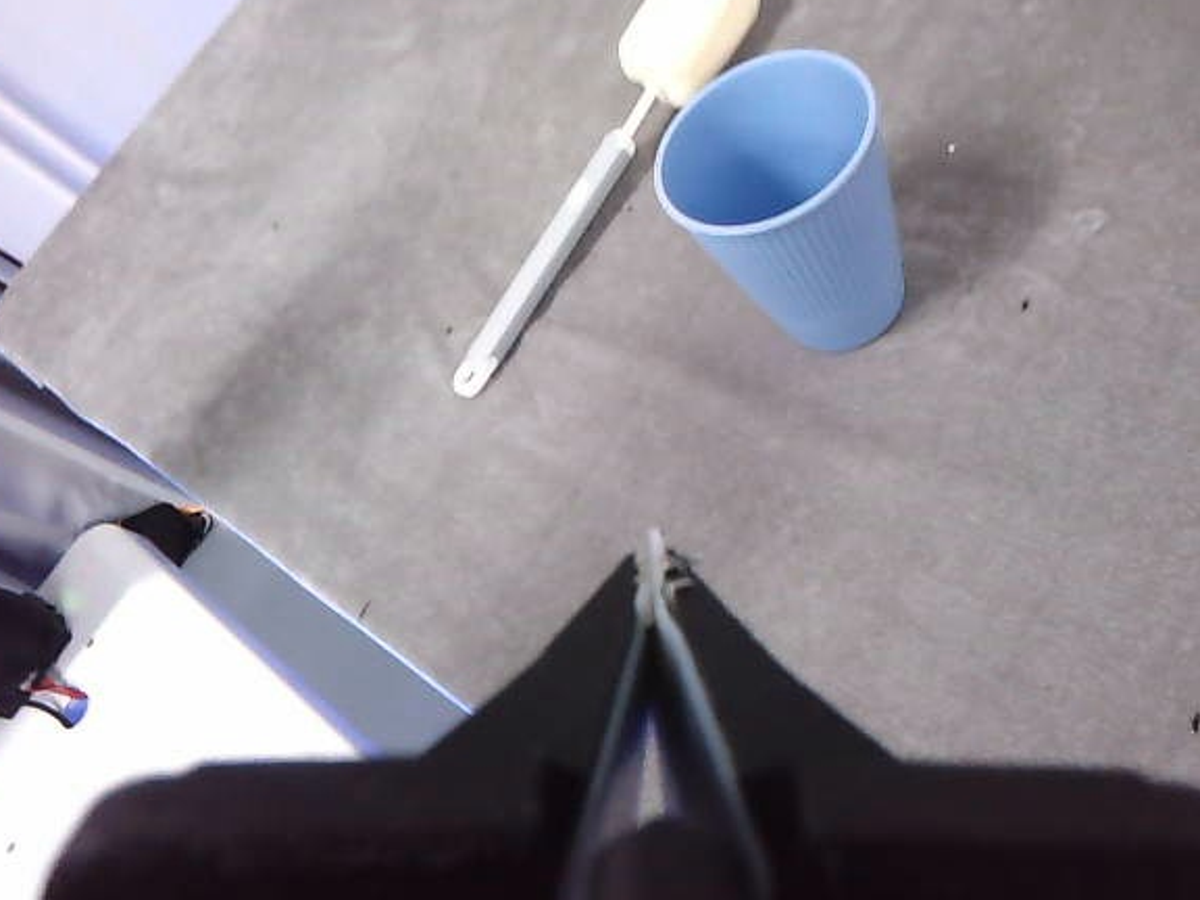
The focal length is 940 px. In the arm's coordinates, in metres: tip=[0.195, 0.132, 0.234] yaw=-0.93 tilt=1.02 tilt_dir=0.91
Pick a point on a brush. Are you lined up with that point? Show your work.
Brush: at (598, 173)
Spot straight below the gripper: (918, 841)
Offset right in the picture ≈ -0.116 m
Offset up in the picture ≈ 0.330 m
Picture right, in the arm's axes = (cos(yaw), sin(yaw)) = (cos(-0.93), sin(-0.93)) = (0.598, -0.802)
Picture up, in the arm's axes = (-sin(yaw), cos(yaw)) = (0.802, 0.598)
Move = offset right × picture right + offset up × picture up = -0.116 × (0.598, -0.802) + 0.330 × (0.802, 0.598) = (0.195, 0.290) m
Goal = tip + move = (0.195, 0.132) + (0.195, 0.290) = (0.390, 0.422) m
Distance to move = √(0.195² + 0.290²) = 0.349 m
Lined up (within 0.02 m)? 0.349 ≥ 0.02, so no
